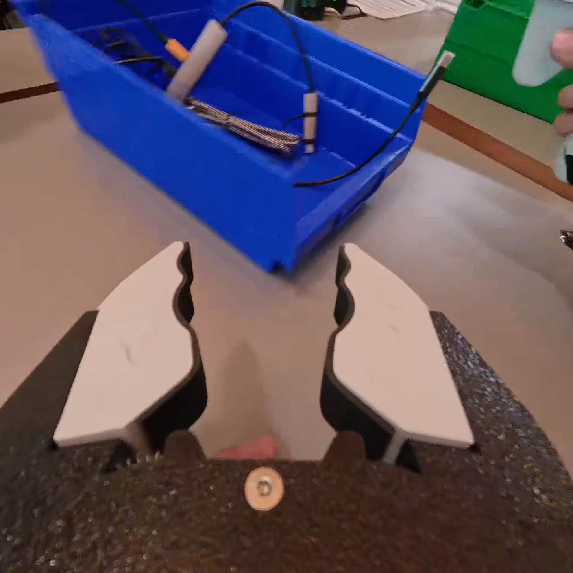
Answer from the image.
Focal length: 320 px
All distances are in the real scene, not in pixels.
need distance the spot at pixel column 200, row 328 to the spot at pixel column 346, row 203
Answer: 14.2 cm
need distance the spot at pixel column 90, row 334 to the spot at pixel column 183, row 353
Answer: 2.6 cm
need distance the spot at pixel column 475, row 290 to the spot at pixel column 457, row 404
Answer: 25.6 cm
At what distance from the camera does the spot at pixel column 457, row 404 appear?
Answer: 6.9 cm
